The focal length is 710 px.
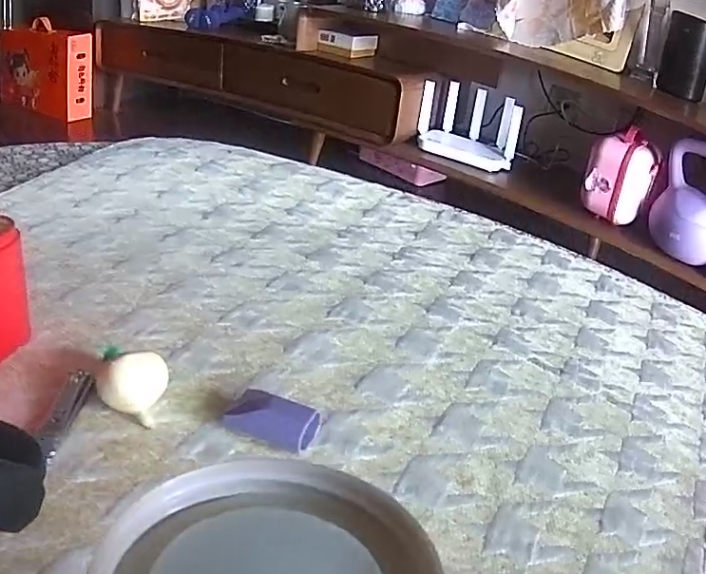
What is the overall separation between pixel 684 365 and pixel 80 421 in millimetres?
357

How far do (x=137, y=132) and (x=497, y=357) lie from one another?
201.1 cm

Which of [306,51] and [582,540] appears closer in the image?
[582,540]

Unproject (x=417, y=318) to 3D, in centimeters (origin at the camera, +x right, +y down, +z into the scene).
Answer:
(3.7, 1.8, 40.6)

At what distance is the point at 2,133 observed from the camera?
213.6cm

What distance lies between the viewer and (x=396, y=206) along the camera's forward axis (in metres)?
0.547

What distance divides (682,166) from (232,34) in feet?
4.115

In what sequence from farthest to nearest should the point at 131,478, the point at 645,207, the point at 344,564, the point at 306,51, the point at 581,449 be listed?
the point at 306,51 → the point at 645,207 → the point at 581,449 → the point at 131,478 → the point at 344,564

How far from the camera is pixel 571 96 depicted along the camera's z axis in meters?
1.822

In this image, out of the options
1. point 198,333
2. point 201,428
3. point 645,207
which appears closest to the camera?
point 201,428

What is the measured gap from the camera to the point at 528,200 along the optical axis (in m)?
1.648

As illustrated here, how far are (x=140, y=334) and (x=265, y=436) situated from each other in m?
0.105

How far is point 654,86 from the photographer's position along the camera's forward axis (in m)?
1.606

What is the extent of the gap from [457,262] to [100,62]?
214.5 centimetres

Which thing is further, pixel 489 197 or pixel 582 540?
pixel 489 197

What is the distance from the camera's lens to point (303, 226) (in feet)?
1.618

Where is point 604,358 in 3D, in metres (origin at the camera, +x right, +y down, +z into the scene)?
(0.151, 0.037, 0.405)

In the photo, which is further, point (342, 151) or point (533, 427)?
point (342, 151)

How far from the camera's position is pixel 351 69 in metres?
1.774

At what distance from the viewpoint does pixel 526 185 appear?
1699 mm

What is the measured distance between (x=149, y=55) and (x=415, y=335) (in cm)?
203.4

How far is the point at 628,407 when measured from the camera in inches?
14.27

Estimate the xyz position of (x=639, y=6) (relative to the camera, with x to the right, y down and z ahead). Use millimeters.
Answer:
(686, -700, 1508)
